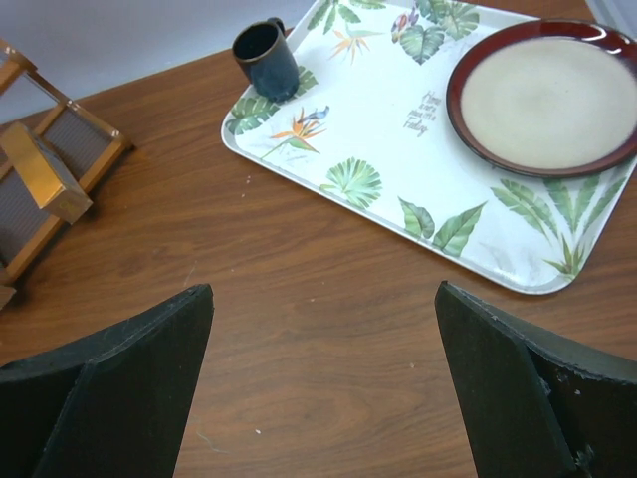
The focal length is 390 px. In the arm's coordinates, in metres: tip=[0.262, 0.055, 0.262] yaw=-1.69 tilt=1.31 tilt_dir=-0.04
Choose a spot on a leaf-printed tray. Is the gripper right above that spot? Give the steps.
Leaf-printed tray: pixel (365, 136)
Spot straight below the gripper: (398, 369)
Offset right in the image ~ -0.017 m
Offset up in the image ~ 0.263 m
Image right, in the arm's axes = (cos(yaw), sin(yaw)) = (cos(-1.69), sin(-1.69)) = (-0.119, -0.993)
Image up, in the arm's axes = (-sin(yaw), cos(yaw)) = (0.993, -0.119)
Move = offset right * image right + offset up * image up = -0.017 * (-0.119, -0.993) + 0.263 * (0.993, -0.119) = (0.263, -0.014) m
Target = tip + move = (0.262, 0.055) + (0.263, -0.014) = (0.525, 0.041) m
Length of the move = sqrt(0.263**2 + (-0.014)**2) = 0.263 m
Lined up (within 0.02 m)? 0.263 >= 0.02, so no
